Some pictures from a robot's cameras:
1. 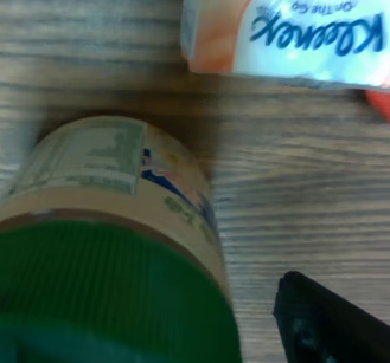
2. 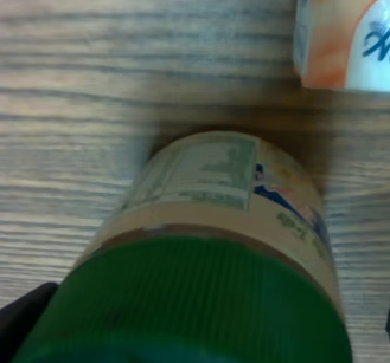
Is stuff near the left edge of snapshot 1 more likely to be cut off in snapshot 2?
no

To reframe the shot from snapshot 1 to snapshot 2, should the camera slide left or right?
left

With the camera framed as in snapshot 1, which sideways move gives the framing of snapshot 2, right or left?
left

